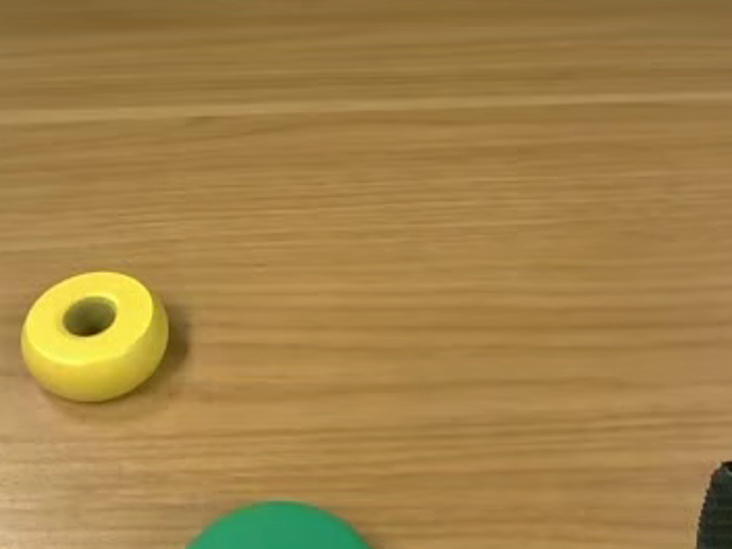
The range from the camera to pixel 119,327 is 0.267 meters.
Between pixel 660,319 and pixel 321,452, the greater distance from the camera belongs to pixel 660,319.
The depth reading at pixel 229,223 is 0.338 meters.
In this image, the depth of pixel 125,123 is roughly 0.390 meters.
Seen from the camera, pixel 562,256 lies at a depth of 0.332 meters.
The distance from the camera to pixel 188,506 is 0.245 meters.
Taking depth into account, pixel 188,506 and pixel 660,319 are 0.182 meters apart.
